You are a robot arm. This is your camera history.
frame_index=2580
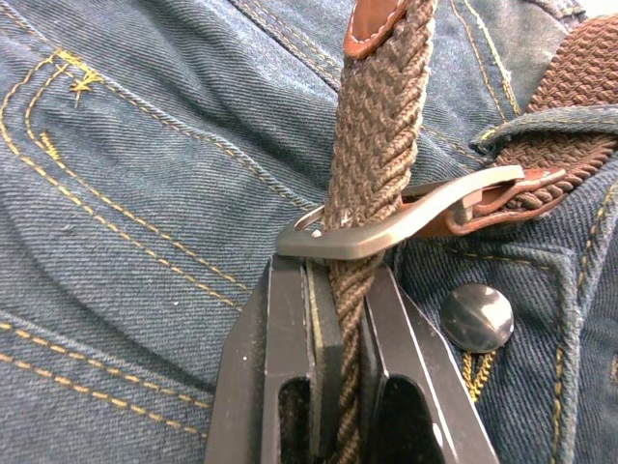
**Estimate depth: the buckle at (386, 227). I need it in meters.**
0.063 meters

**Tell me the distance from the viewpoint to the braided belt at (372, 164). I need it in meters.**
0.068 meters

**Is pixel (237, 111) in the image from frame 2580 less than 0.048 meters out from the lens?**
no

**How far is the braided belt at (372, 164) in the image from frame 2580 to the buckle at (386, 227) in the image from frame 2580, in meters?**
0.012 meters

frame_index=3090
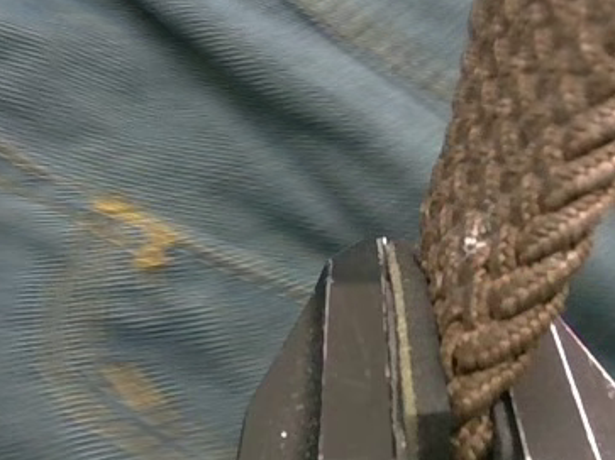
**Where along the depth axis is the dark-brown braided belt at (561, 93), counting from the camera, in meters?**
0.058 meters

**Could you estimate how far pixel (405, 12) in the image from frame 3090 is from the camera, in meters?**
0.152 meters

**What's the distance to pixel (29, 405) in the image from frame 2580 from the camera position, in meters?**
0.069 meters

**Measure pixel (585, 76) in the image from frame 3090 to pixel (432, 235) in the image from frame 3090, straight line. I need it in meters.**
0.023 meters

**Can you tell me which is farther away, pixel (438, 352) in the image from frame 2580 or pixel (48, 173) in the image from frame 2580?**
pixel (48, 173) in the image from frame 2580

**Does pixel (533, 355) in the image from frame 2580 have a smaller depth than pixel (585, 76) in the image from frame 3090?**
no

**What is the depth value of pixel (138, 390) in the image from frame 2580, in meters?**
0.076 meters

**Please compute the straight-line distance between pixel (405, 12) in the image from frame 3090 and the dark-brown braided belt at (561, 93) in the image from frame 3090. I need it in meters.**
0.101 meters

